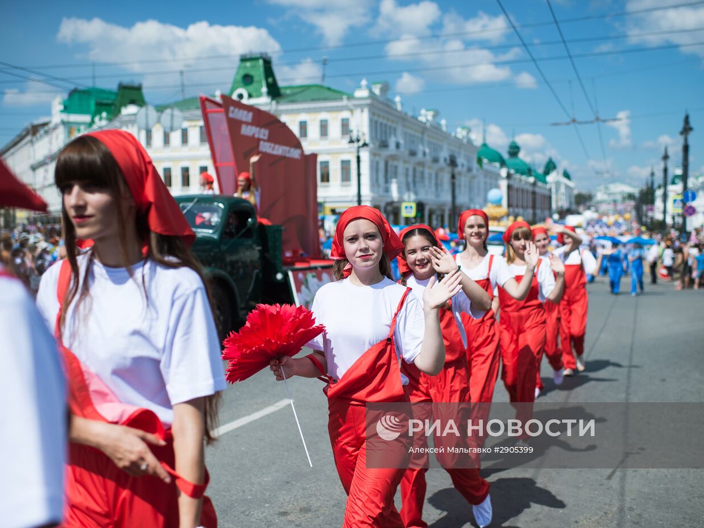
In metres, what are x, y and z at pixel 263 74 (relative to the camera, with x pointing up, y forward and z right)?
(16.81, 61.92, -7.88)

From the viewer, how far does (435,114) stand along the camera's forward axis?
253 ft

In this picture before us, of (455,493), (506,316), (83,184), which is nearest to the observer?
(83,184)

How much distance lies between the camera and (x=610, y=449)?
5883 millimetres

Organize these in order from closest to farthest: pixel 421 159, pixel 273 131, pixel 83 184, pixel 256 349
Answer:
pixel 83 184 < pixel 256 349 < pixel 273 131 < pixel 421 159

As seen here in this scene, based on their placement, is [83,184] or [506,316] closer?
[83,184]

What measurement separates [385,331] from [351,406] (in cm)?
38

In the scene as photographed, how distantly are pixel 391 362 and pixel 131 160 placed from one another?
65.4 inches

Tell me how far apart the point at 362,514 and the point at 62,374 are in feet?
6.94

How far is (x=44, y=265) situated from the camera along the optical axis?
58.2 feet

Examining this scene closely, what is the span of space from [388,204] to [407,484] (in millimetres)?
59729

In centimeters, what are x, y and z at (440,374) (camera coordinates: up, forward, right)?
(-72, 449, 57)

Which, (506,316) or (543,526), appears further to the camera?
(506,316)

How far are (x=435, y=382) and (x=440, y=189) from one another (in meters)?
74.9

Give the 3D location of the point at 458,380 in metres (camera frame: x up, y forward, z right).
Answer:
(-0.76, 4.48, 0.69)

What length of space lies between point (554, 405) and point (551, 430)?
40.8 inches

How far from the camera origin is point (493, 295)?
19.0 ft

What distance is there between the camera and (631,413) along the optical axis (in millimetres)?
7158

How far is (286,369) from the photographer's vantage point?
315 centimetres

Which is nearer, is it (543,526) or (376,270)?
(376,270)

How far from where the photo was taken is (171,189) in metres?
61.5

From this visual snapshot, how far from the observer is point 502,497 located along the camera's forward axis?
4898 millimetres

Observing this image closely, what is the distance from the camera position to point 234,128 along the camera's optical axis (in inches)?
481
